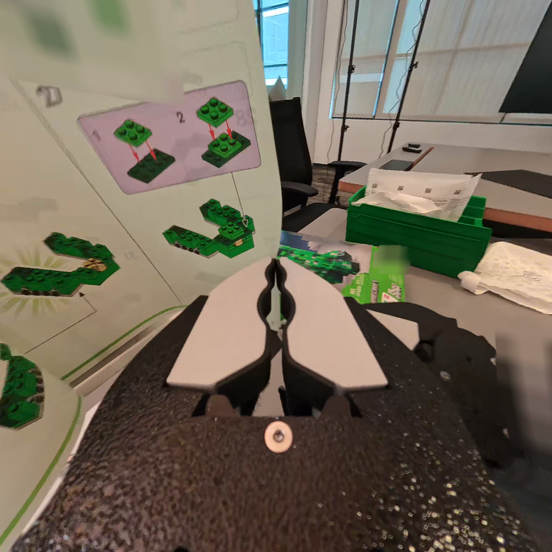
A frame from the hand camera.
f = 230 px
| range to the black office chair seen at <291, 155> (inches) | 50.0 |
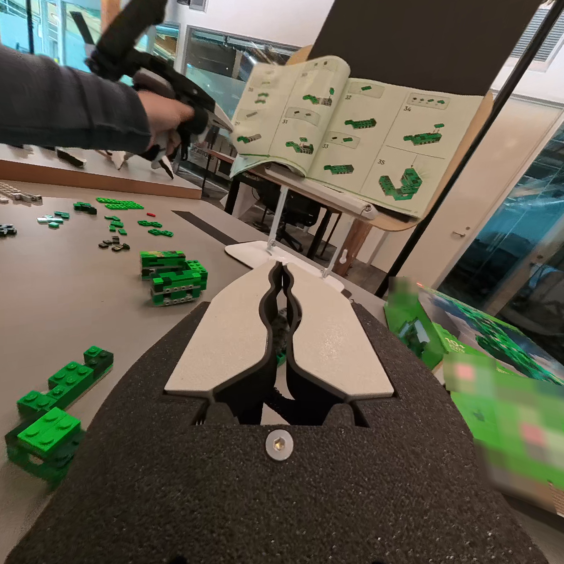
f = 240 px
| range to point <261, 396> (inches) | 2.9 |
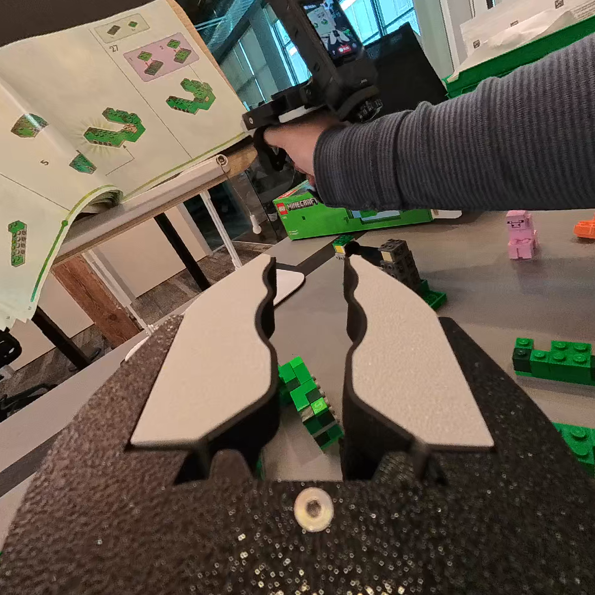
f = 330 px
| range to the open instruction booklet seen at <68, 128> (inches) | 12.6 |
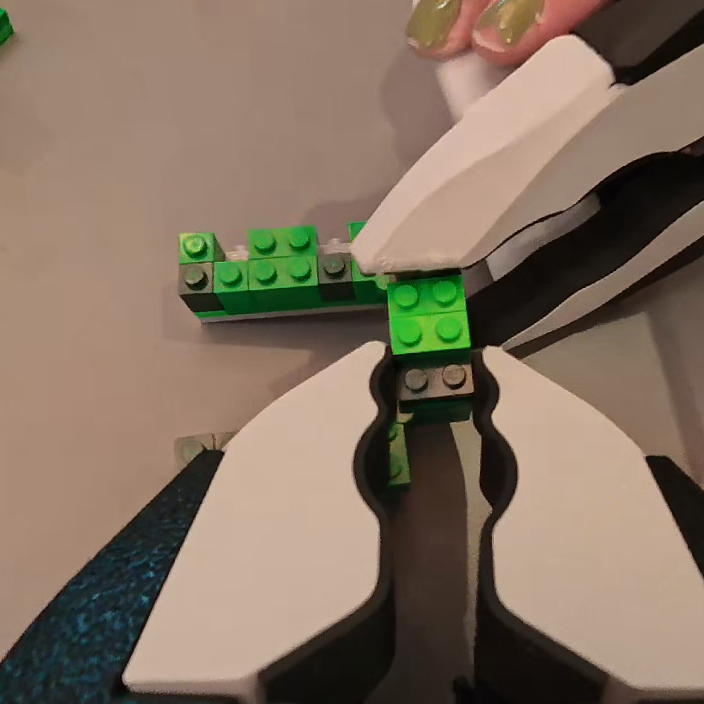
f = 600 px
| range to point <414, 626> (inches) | 5.3 |
